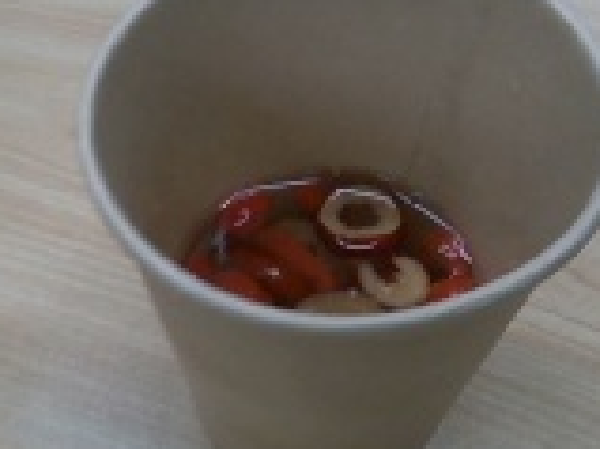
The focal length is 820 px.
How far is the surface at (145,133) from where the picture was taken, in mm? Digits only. 131
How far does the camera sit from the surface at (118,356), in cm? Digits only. 17.8
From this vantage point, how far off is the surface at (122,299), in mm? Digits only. 187
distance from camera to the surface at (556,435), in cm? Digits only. 17.1
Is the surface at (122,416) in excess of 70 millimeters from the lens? yes
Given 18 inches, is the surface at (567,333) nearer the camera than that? yes
